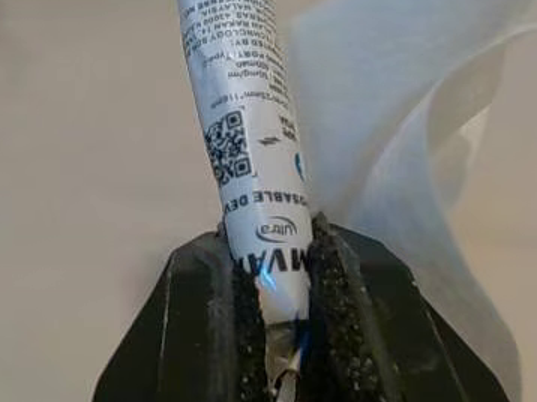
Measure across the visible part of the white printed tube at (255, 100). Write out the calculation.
Actual size ≈ 1.5 cm
Endpoints: (199, 112), (288, 94)
Size in the image = sqrt((288 - 199)^2 + (112 - 94)^2) = 91 px
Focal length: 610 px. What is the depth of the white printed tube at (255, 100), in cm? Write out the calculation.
Distance = focal length * actual size / size in the image = 610 * 1.5 / 91 = 10.1 cm
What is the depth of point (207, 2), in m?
0.106
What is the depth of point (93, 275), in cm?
28.5
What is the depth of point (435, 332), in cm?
6.7
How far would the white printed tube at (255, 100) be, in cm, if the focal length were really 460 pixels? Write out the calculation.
Distance = focal length * actual size / size in the image = 460 * 1.5 / 91 = 7.6 cm
